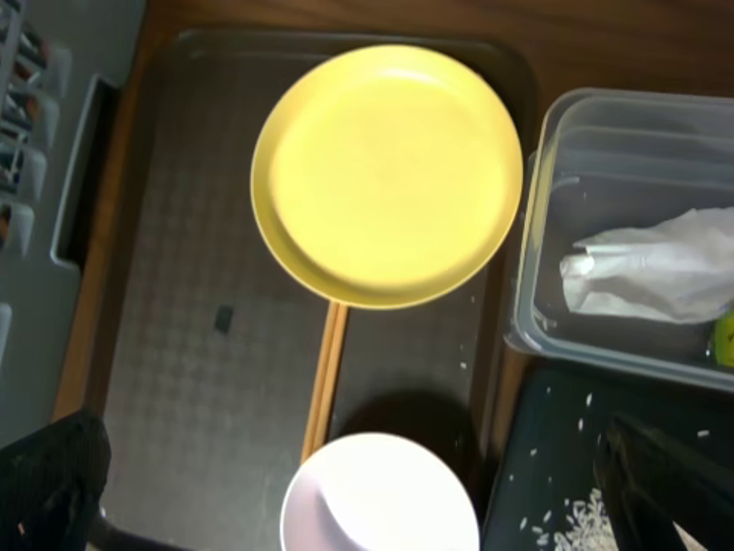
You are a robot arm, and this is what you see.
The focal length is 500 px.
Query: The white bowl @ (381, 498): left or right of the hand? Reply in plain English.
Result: Easy: right.
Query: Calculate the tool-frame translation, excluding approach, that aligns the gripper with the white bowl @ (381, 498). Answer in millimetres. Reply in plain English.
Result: It's 23 millimeters right and 208 millimeters down.
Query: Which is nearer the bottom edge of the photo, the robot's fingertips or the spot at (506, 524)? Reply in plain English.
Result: The spot at (506, 524) is closer to the bottom edge than the robot's fingertips.
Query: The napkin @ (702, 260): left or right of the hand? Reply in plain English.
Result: Easy: right.
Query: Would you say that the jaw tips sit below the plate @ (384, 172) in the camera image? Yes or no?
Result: Yes.
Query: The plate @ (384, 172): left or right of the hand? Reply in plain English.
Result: Easy: right.
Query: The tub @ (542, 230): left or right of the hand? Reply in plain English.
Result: Easy: right.
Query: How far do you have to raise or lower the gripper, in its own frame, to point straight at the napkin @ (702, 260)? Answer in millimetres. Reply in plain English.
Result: Shift 44 millimeters down.
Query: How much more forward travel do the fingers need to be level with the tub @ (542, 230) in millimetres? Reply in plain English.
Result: That'd be 183 millimeters.
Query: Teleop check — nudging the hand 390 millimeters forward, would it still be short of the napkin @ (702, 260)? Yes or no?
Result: No
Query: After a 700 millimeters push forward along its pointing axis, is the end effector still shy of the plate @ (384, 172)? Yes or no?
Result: No
